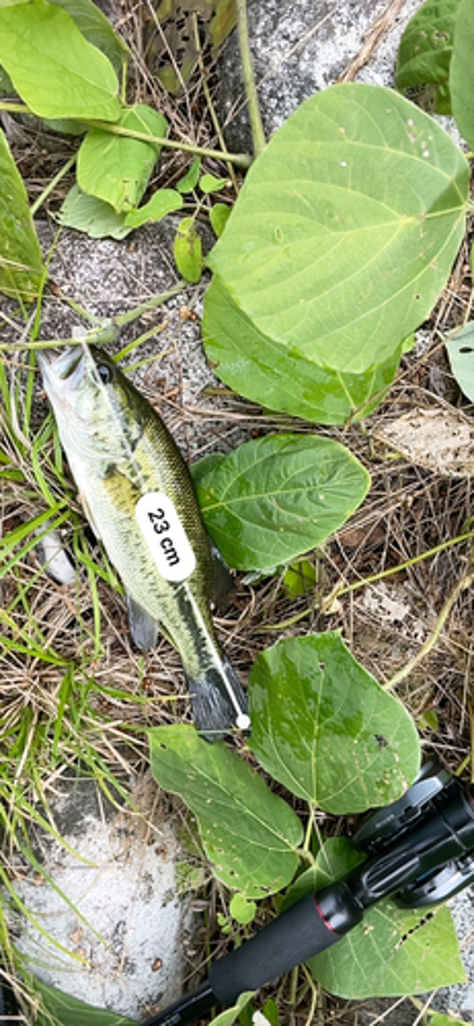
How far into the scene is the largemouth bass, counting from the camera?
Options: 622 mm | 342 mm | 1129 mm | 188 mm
622 mm
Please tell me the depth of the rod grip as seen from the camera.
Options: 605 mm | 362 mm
605 mm
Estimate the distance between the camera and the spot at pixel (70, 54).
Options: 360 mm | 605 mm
605 mm
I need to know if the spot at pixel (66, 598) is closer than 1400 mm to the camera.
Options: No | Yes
Yes
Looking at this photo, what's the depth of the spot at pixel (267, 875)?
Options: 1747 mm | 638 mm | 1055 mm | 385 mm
638 mm
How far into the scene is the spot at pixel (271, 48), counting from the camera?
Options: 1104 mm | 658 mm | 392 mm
658 mm
